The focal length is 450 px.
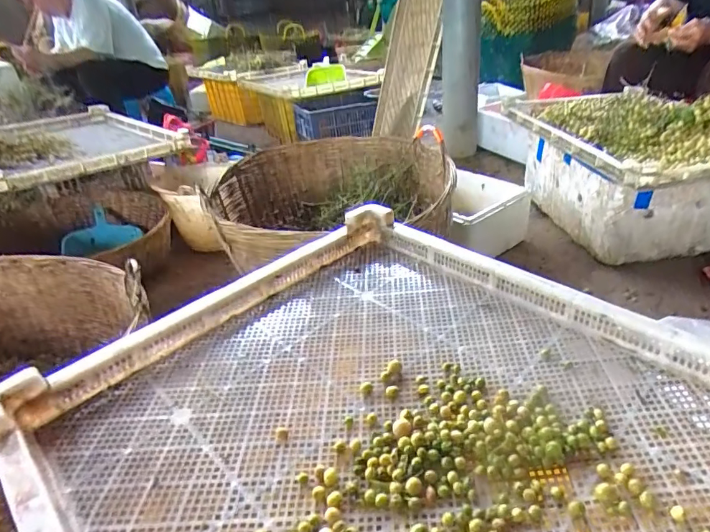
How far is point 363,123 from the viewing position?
236.8 centimetres

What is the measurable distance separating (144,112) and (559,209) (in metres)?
1.839

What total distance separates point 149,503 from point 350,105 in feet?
6.605

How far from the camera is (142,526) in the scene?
438 mm

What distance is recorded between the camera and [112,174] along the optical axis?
1579 mm

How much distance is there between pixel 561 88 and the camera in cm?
240.3

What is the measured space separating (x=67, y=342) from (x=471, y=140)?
5.920 feet

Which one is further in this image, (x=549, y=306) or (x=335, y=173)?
(x=335, y=173)

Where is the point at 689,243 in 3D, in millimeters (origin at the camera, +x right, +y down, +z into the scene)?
(1047, -70, 1320)

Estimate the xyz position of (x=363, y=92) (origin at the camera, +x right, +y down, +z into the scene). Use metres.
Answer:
(0.051, -0.883, 2.315)

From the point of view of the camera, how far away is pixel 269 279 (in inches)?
28.27

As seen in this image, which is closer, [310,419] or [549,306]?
[310,419]

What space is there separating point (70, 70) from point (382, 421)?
7.811ft

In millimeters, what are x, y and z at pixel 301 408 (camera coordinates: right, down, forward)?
(-61, 167, 541)

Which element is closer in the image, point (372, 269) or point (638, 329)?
point (638, 329)

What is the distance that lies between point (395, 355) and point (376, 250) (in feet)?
0.871

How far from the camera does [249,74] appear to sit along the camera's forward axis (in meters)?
2.387

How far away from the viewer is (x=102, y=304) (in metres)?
0.965

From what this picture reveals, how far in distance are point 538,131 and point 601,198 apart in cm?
40.3

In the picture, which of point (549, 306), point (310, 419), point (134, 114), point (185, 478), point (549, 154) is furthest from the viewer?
point (134, 114)

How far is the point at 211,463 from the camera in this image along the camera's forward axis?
19.16 inches

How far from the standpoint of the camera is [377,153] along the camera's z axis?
1.357m

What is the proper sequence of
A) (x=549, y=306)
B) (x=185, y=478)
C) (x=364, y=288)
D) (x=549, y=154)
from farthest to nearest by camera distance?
(x=549, y=154) → (x=364, y=288) → (x=549, y=306) → (x=185, y=478)
